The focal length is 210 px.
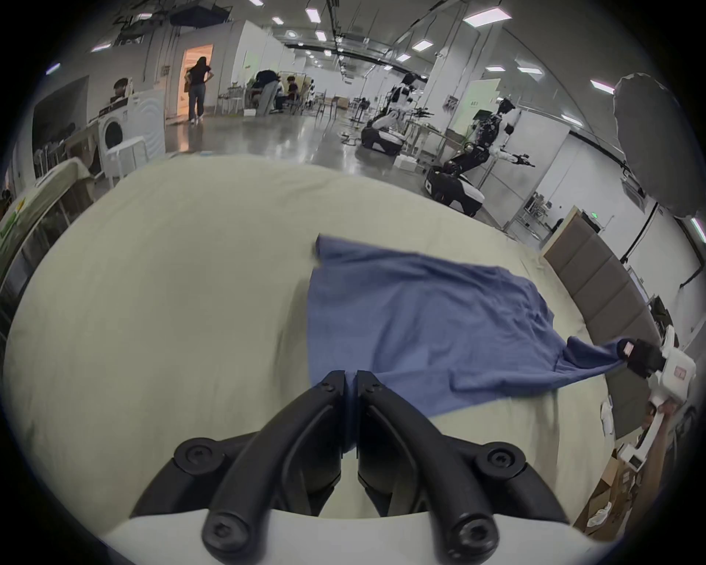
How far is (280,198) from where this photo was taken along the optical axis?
1.390 feet

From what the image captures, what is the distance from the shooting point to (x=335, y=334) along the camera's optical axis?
0.239 meters

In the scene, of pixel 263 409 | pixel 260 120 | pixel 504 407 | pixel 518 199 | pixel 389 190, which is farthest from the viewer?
pixel 260 120

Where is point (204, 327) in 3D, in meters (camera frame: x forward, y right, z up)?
(0.198, -0.171, -0.051)

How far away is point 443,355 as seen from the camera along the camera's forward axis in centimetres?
25.7

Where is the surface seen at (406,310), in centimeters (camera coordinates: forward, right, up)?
(30.2, 7.9, -4.0)

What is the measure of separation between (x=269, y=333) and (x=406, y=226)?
1.333 feet

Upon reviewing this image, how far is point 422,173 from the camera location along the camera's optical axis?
2.958 m

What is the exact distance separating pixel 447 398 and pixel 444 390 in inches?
0.50

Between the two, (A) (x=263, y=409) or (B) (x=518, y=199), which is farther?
(B) (x=518, y=199)

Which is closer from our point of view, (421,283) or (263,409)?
(263,409)

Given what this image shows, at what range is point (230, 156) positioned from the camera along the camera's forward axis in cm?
53.9

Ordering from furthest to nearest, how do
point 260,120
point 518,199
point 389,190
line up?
1. point 260,120
2. point 518,199
3. point 389,190

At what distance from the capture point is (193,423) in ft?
0.426

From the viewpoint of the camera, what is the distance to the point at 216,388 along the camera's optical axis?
162mm

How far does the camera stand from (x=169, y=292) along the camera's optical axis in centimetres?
20.6

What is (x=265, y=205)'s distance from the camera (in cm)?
39.0

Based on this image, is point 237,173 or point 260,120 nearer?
point 237,173

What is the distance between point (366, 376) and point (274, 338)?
154 mm

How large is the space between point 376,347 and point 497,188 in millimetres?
3304

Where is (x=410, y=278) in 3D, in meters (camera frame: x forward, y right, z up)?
(0.353, 0.099, 0.009)

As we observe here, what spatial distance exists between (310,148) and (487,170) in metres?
2.696

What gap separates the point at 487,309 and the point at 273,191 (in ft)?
1.759
